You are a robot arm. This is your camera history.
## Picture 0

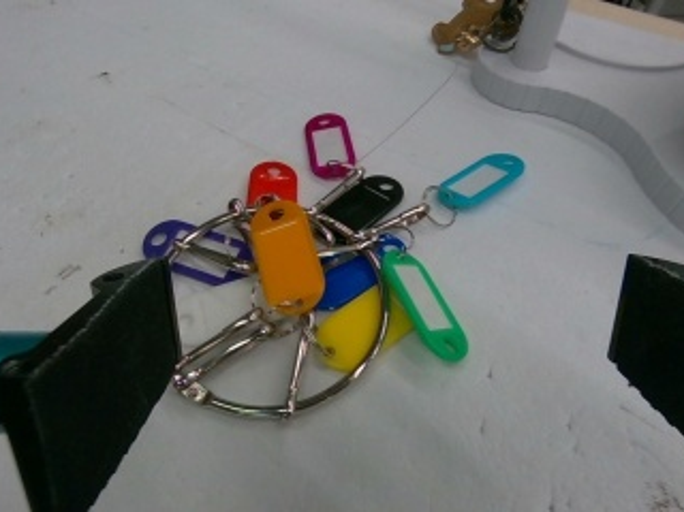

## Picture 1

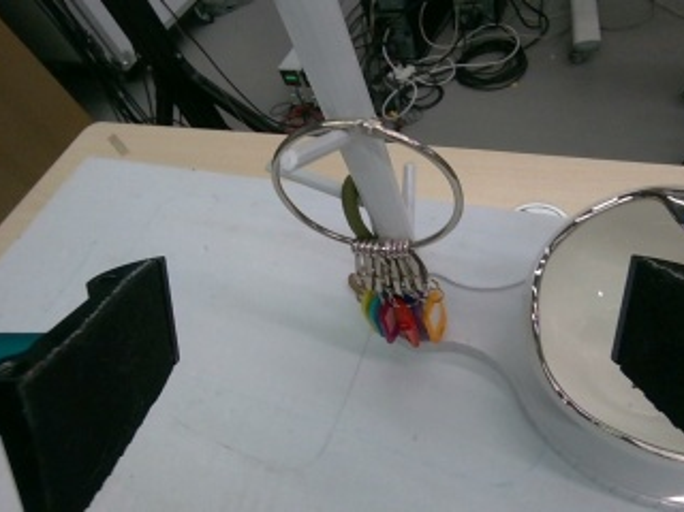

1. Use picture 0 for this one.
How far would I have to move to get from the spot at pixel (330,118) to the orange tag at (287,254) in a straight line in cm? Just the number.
10.5
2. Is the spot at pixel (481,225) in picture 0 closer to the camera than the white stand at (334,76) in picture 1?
no
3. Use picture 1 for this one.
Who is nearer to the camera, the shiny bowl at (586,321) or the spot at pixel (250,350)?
shiny bowl at (586,321)
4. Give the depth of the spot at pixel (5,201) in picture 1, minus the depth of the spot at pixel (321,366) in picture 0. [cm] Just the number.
156.8
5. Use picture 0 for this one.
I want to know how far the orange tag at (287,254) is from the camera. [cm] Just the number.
16.4
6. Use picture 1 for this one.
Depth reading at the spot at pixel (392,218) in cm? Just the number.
23.7
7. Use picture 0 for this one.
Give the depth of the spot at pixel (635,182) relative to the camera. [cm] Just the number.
21.6
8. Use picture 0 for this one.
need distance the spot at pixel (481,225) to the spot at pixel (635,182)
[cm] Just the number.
8.3
